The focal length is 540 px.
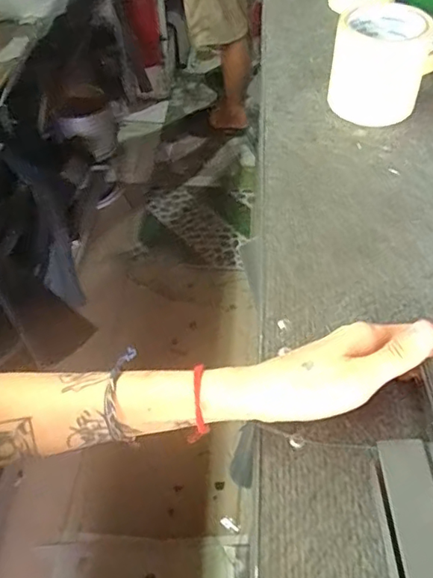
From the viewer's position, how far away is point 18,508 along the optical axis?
1.360 m

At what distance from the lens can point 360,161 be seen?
0.536 meters

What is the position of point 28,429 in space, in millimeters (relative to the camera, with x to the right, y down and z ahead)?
(-120, 88, 354)

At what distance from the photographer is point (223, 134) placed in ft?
7.421

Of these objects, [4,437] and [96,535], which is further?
[96,535]

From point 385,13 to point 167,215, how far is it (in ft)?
4.780

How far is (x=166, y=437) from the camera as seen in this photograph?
1.443 meters

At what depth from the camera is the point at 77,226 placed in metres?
1.688

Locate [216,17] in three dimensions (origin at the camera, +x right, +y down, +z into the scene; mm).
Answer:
(-2, -953, 1816)

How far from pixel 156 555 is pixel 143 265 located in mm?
828

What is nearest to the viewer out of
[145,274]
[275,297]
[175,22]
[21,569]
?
[275,297]

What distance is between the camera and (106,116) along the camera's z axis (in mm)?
1793

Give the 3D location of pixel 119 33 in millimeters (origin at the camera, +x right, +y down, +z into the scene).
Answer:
(-410, -1075, 2175)

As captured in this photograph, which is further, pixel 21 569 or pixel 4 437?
pixel 21 569

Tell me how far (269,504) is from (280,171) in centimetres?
30.9

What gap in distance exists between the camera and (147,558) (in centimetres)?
129.5

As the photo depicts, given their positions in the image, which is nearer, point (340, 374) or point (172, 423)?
point (340, 374)

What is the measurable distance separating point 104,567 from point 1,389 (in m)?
1.090

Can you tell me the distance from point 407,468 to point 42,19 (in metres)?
0.992

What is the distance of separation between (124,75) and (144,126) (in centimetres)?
30.6

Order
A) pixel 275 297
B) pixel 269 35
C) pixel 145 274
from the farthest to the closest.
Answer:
pixel 145 274 → pixel 269 35 → pixel 275 297

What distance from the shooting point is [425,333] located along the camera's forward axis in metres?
0.316

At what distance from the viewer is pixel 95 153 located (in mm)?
1806
